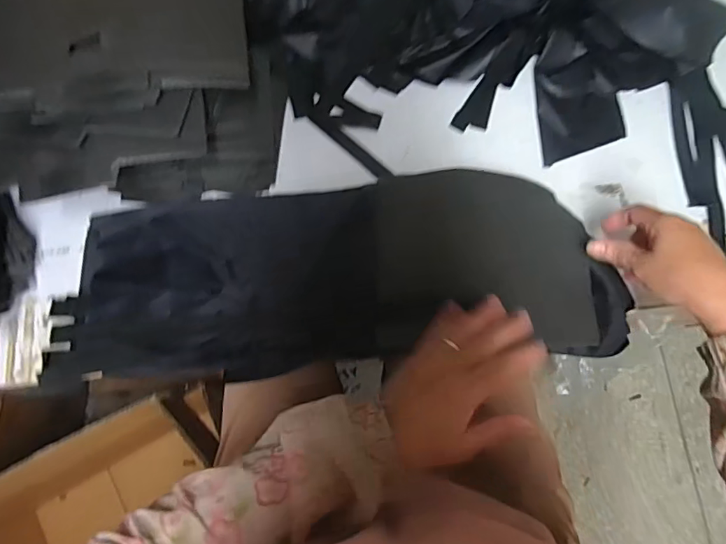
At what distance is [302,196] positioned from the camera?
1.774ft

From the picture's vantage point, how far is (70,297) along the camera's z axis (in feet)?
1.771

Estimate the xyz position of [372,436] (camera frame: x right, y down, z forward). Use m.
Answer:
(0.007, 0.118, 0.347)

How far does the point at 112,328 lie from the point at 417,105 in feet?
1.423

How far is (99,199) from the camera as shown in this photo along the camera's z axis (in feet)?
1.915

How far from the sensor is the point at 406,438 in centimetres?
34.4

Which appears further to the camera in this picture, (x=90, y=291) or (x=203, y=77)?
(x=90, y=291)

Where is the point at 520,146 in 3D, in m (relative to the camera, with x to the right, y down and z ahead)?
(0.191, -0.152, 0.588)

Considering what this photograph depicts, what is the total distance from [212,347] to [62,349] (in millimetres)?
165

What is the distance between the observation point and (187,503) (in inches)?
12.94

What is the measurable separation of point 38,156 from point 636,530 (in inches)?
54.92

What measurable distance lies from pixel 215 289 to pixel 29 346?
212 millimetres

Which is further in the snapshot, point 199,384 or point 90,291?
point 199,384

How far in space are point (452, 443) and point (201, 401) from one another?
55.0cm

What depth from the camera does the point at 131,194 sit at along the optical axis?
564 mm

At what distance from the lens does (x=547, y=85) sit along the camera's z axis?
1.922 ft

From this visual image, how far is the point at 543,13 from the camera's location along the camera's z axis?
578 mm

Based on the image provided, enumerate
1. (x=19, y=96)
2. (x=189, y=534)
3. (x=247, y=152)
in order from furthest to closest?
(x=247, y=152)
(x=19, y=96)
(x=189, y=534)

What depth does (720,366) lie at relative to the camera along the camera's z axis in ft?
1.213

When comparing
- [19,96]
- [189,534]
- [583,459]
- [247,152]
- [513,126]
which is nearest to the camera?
[189,534]

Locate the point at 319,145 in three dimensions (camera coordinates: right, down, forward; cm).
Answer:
(-5.2, -15.2, 58.3)

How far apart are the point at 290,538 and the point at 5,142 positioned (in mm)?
402
